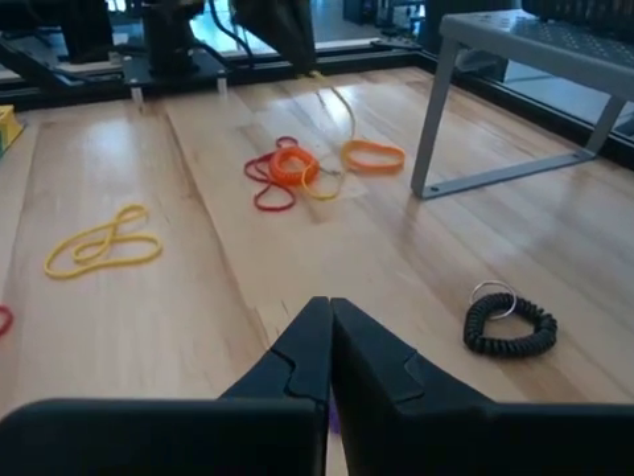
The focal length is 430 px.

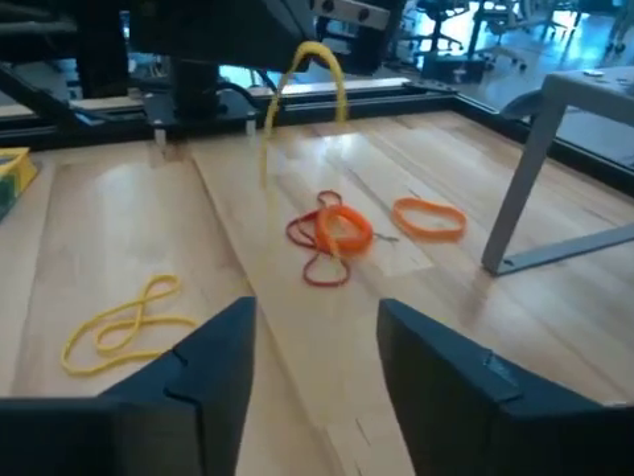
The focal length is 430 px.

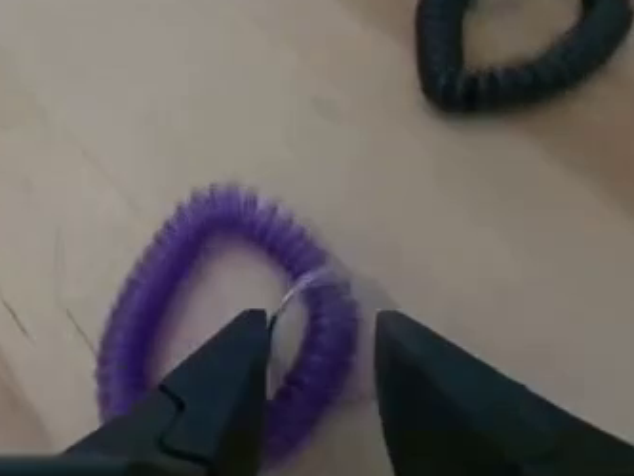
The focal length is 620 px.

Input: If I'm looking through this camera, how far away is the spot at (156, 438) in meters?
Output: Approximately 0.061m
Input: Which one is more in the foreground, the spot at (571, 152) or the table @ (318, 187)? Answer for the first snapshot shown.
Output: The table @ (318, 187)
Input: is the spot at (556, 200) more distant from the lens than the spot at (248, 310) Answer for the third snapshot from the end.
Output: Yes
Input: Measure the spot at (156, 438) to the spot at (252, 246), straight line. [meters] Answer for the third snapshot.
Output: Approximately 0.068m
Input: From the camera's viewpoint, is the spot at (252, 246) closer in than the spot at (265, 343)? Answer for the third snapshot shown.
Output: No
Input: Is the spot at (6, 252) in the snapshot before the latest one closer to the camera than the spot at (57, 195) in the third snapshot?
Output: No
